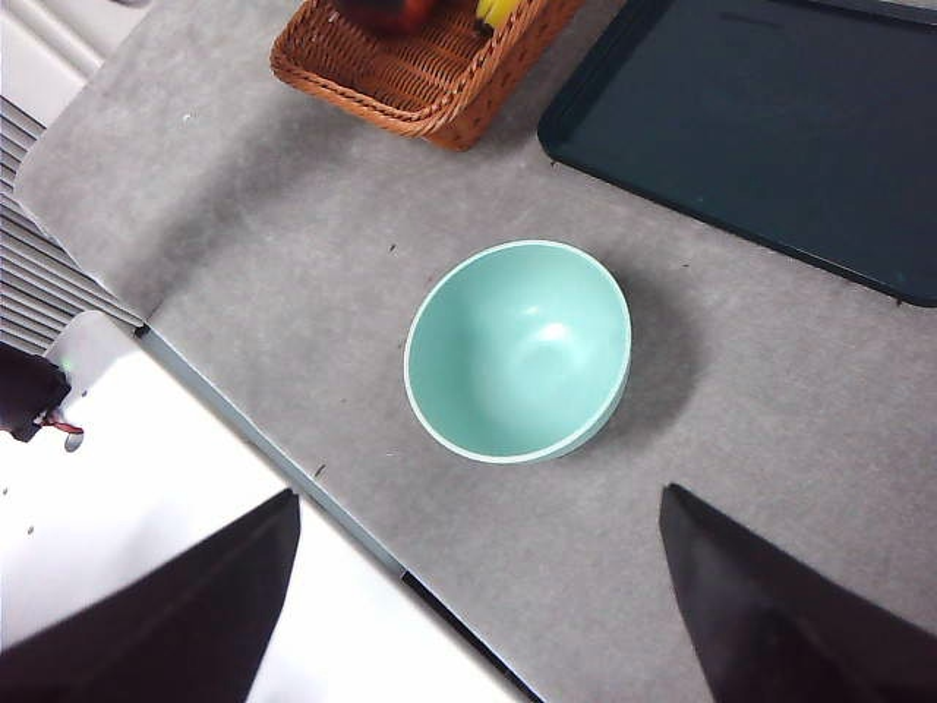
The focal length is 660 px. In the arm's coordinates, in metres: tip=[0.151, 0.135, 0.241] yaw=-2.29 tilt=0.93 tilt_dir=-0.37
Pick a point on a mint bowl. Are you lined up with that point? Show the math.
Mint bowl: pixel (520, 352)
Spot straight below the gripper: (674, 621)
Gap right in the image ≈ -0.066 m
Gap up in the image ≈ 0.142 m
Image right, in the arm's axes = (cos(yaw), sin(yaw)) = (cos(-2.29), sin(-2.29)) = (-0.659, -0.752)
Image up, in the arm's axes = (-sin(yaw), cos(yaw)) = (0.752, -0.659)
Move = gap right · image right + gap up · image up = -0.066 · (-0.659, -0.752) + 0.142 · (0.752, -0.659) = (0.150, -0.044) m
Goal = tip + move = (0.151, 0.135) + (0.150, -0.044) = (0.301, 0.091) m
Length of the move = √(0.150² + (-0.044)²) = 0.156 m
Lined up (within 0.02 m)? 0.156 ≥ 0.02, so no
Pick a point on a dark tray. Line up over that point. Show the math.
Dark tray: pixel (760, 119)
Spot straight below the gripper: (674, 621)
Gap right in the image ≈ 0.082 m
Gap up in the image ≈ 0.266 m
Image right, in the arm's axes = (cos(yaw), sin(yaw)) = (cos(-2.29), sin(-2.29)) = (-0.659, -0.752)
Image up, in the arm's axes = (-sin(yaw), cos(yaw)) = (0.752, -0.659)
Move = gap right · image right + gap up · image up = 0.082 · (-0.659, -0.752) + 0.266 · (0.752, -0.659) = (0.146, -0.237) m
Goal = tip + move = (0.151, 0.135) + (0.146, -0.237) = (0.297, -0.102) m
Length of the move = √(0.146² + (-0.237)²) = 0.278 m
Lined up before moving (within 0.02 m)? 0.278 ≥ 0.02, so no
